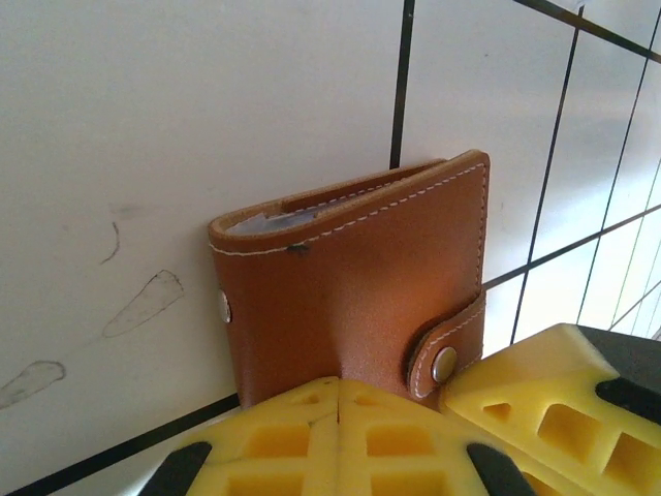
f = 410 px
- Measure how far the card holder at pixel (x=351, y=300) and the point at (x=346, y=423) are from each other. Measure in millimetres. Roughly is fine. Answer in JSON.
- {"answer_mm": 24}
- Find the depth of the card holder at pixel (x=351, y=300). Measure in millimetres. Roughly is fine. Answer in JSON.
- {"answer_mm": 84}
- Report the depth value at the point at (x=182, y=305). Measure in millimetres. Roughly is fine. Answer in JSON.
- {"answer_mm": 78}
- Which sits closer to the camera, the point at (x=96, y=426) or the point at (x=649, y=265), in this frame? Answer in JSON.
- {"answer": "point at (x=96, y=426)"}
